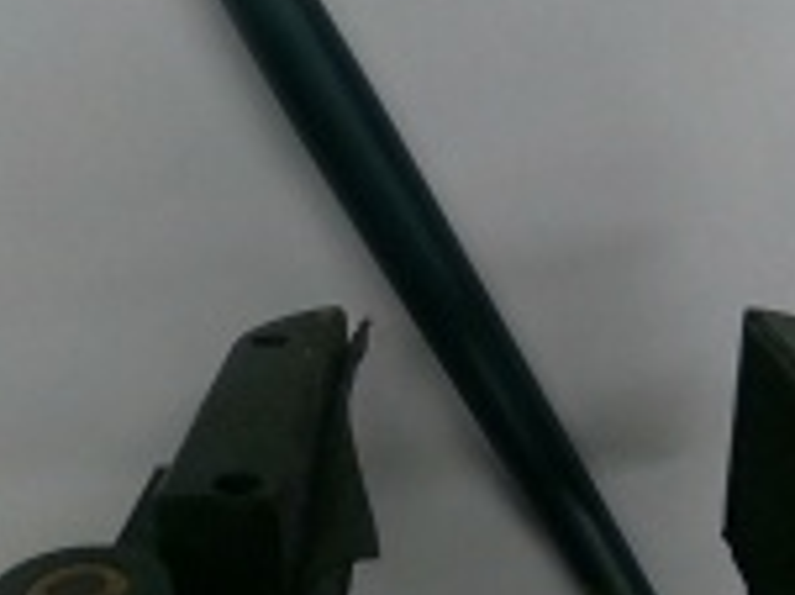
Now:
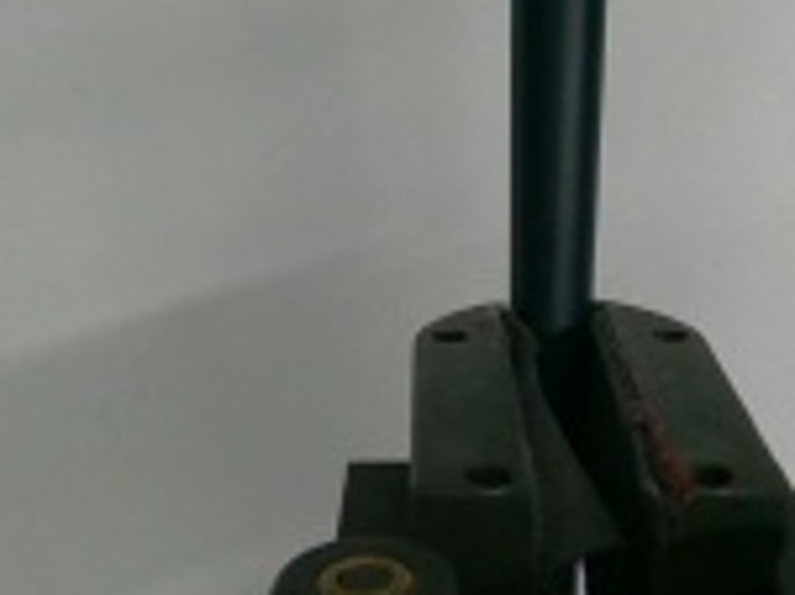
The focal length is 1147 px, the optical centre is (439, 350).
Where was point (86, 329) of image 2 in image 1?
out of view
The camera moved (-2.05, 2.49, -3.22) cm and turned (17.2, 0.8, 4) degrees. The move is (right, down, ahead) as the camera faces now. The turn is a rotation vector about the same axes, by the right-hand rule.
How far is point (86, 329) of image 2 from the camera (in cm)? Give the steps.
In image 1: out of view, so can't triangulate
Depth ≈ 13.4 cm
